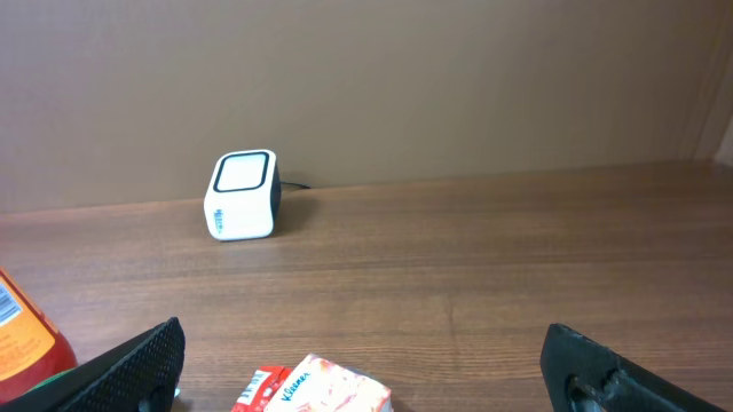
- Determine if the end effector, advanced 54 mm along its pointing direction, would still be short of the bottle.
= yep
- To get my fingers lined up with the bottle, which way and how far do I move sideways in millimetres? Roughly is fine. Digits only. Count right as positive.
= -240
